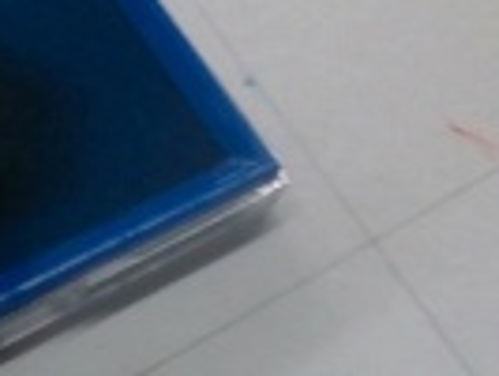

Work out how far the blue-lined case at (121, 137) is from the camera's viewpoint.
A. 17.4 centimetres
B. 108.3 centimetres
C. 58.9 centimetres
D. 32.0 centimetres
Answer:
A
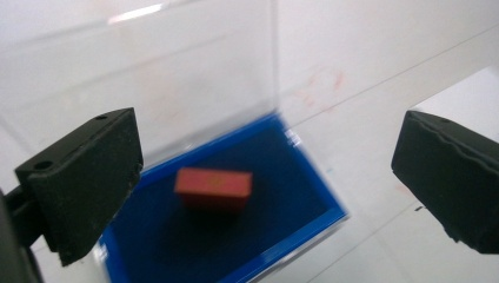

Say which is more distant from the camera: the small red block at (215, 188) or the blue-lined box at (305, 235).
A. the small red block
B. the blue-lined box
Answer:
B
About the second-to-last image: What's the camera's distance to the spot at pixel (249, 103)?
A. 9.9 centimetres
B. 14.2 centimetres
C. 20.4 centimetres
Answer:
C
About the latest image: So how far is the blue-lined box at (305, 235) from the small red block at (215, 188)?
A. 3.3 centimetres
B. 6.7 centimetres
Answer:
B
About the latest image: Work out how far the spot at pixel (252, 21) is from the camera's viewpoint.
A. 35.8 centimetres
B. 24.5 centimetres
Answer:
B
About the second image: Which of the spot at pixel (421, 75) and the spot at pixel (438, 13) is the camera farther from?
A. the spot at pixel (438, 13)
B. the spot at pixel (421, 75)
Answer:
A
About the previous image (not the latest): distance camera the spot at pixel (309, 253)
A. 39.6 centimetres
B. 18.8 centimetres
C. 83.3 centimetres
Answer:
B
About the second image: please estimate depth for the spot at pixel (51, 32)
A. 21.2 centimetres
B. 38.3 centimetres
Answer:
A
